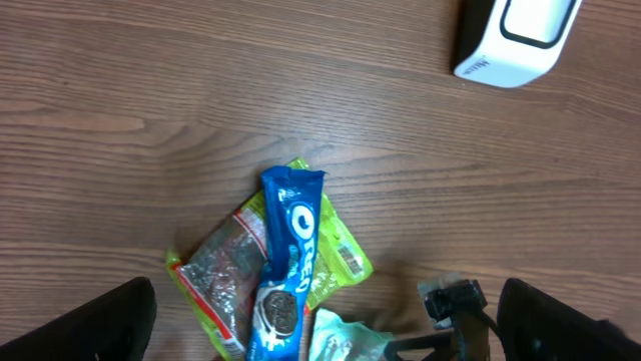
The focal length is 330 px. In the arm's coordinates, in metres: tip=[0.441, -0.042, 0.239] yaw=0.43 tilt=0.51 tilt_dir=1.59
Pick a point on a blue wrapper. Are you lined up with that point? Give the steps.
Blue wrapper: pixel (292, 186)
Where the gripper would land: (272, 220)
Gap right in the picture: about 0.017 m
Gap up in the picture: about 0.031 m
Picture right, in the arm's axes = (cos(yaw), sin(yaw)) = (cos(0.43), sin(0.43)) = (0.909, 0.417)
Picture up, in the arm's axes = (-sin(yaw), cos(yaw)) = (-0.417, 0.909)
Move = gap right * picture right + gap up * picture up = 0.017 * (0.909, 0.417) + 0.031 * (-0.417, 0.909) = (0.003, 0.035) m
New position = tip + move = (0.441, -0.042) + (0.003, 0.035) = (0.444, -0.007) m
Length of the move = sqrt(0.003^2 + 0.035^2) = 0.035 m
Lined up (within 0.02 m)? 0.035 >= 0.02, so no
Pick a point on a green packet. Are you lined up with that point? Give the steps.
Green packet: pixel (216, 279)
Where the gripper would land: (272, 220)
Gap right in the picture: about -0.046 m
Gap up in the picture: about -0.053 m
Picture right, in the arm's axes = (cos(yaw), sin(yaw)) = (cos(0.43), sin(0.43)) = (0.909, 0.417)
Picture up, in the arm's axes = (-sin(yaw), cos(yaw)) = (-0.417, 0.909)
Move = gap right * picture right + gap up * picture up = -0.046 * (0.909, 0.417) + (-0.053) * (-0.417, 0.909) = (-0.020, -0.067) m
New position = tip + move = (0.441, -0.042) + (-0.020, -0.067) = (0.421, -0.109) m
Length of the move = sqrt((-0.020)^2 + (-0.067)^2) = 0.070 m
Lined up (within 0.02 m)? 0.070 >= 0.02, so no
